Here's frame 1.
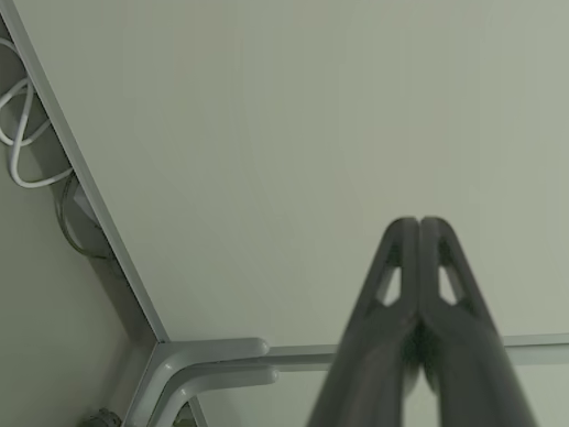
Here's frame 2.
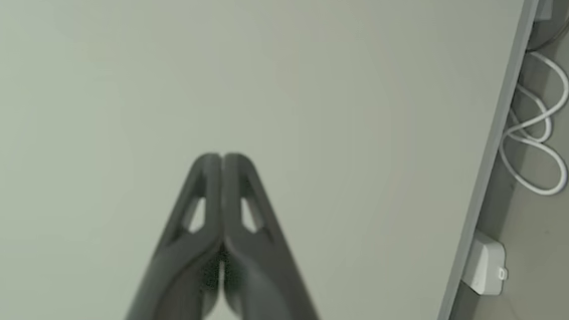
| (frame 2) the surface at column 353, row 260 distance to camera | 0.845 m. |
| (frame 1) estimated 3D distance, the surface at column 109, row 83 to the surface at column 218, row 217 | 0.219 m. |
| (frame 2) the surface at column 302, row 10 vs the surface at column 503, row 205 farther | The surface at column 503, row 205. |
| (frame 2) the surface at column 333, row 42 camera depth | 0.665 m. |
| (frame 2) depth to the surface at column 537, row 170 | 0.786 m. |
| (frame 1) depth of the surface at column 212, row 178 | 0.763 m. |
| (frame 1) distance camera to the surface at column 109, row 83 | 0.707 m. |
